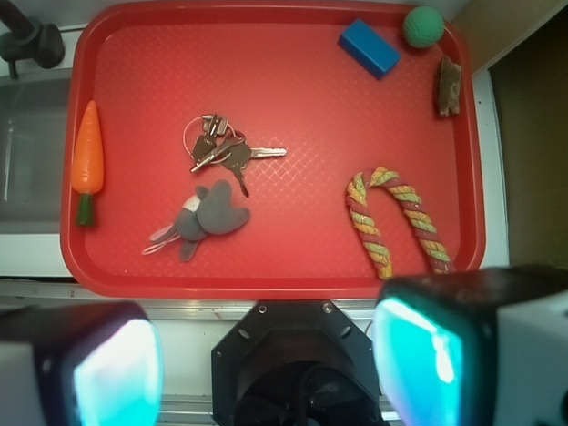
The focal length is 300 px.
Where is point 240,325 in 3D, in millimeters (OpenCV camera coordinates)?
(-38, 98, 259)

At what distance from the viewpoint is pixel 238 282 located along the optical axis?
0.910ft

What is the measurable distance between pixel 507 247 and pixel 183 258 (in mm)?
331

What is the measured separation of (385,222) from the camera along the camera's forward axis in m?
0.295

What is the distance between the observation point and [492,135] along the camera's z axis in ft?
1.040

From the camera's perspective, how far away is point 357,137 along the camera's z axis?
30.3 cm

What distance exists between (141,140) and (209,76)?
9.4 centimetres

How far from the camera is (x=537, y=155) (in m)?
0.275

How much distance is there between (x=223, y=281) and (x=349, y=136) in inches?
7.41

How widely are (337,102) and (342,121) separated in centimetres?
2.1

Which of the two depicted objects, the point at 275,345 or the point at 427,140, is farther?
the point at 427,140

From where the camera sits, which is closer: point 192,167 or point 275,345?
point 275,345

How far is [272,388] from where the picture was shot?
18.6 centimetres

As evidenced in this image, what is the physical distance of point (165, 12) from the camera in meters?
0.291

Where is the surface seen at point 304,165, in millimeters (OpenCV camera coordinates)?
(20, -47, 297)

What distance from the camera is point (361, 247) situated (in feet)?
0.963

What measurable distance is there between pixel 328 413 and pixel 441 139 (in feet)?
0.893

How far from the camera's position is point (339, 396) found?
196mm

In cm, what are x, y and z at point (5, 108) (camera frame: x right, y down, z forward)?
(-30.0, -11.3, 28.4)

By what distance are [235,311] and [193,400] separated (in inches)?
3.71
